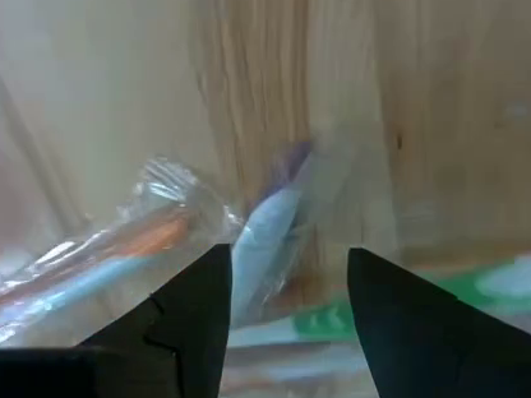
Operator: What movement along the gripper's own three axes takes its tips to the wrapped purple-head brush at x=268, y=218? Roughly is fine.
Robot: left by 1 centimeter, up by 1 centimeter, forward by 1 centimeter
